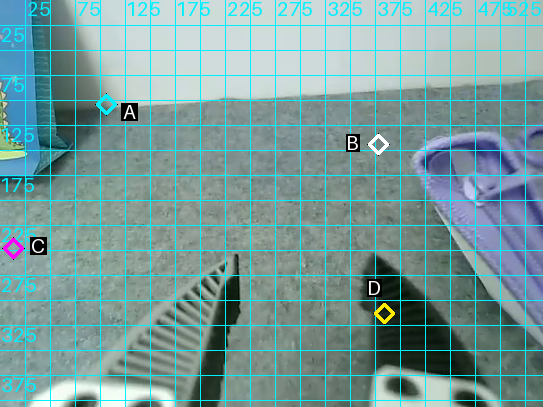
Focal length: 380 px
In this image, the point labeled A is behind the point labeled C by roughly 0.173m.
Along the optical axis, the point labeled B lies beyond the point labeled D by 0.340m.
